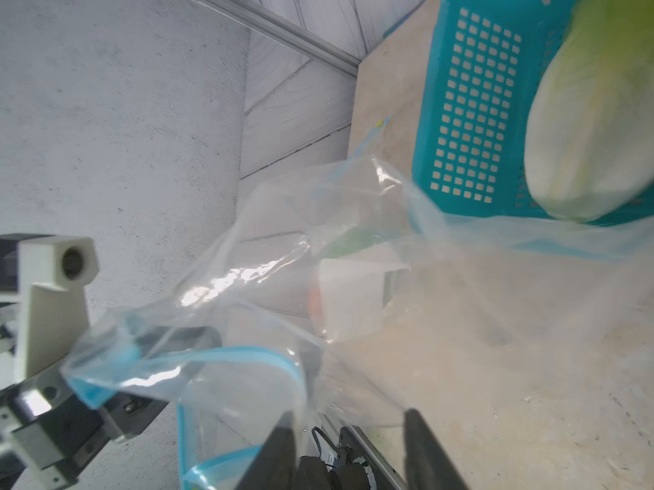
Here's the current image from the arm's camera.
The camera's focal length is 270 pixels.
The remaining forward travel before the fingers are even with the cabbage is 11 centimeters.
To aim directly at the cabbage, the end effector must shift, in its own camera frame, up.
To grasp the cabbage, the jaws have to slide right.
